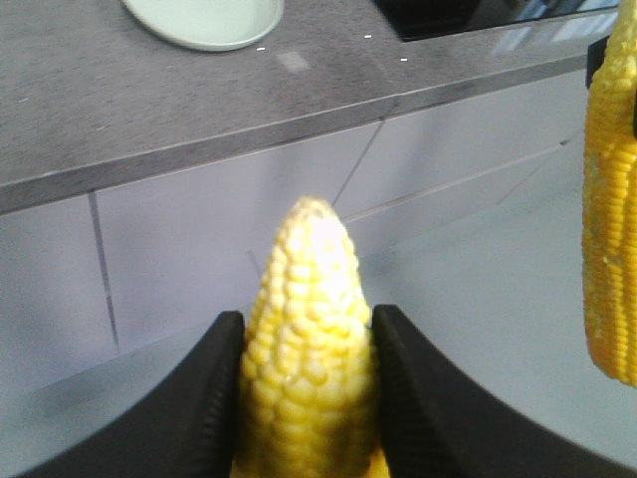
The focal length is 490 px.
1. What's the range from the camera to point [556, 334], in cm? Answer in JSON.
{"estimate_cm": 153.6}
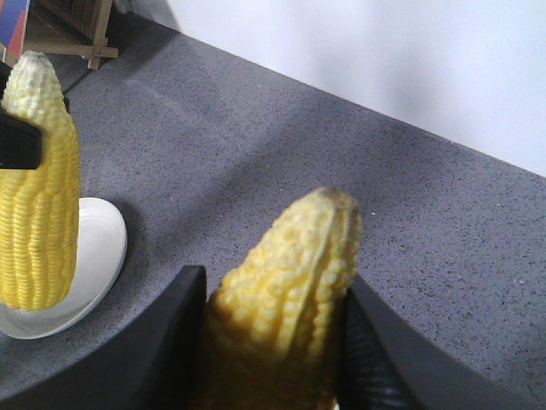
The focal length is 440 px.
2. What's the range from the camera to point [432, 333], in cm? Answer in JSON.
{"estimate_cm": 39.5}
